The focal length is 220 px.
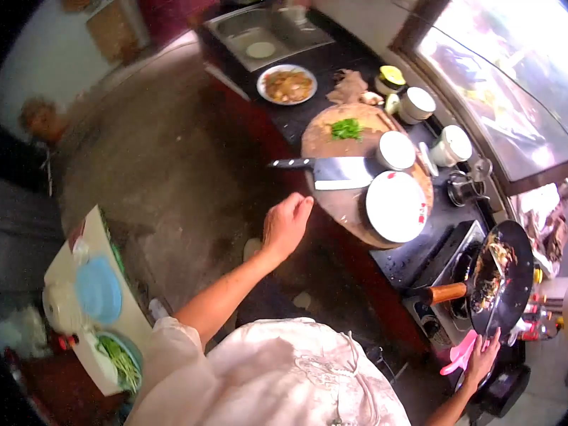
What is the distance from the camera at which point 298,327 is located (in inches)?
14.22

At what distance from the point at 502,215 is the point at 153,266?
5.580 feet

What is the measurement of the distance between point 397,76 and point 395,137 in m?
0.316

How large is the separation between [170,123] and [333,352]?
5.217 feet

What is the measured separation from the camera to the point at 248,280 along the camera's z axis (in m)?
0.339

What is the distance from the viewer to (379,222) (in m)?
0.479

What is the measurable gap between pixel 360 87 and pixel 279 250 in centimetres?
61.6

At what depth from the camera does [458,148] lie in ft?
1.610

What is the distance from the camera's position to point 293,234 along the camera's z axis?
36.1 centimetres

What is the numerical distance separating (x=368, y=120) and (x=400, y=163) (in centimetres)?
16.2

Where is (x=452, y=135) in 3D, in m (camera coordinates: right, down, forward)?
(0.516, -0.241, 0.492)

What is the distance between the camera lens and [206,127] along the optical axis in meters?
1.253

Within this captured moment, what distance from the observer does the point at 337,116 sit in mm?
545

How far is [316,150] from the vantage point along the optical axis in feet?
1.746

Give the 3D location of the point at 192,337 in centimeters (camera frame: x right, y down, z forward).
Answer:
(-12.8, 16.8, 24.3)

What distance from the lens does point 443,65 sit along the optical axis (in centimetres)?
54.3

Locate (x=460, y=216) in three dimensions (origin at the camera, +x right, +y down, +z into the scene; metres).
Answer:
(0.613, 0.013, 0.578)
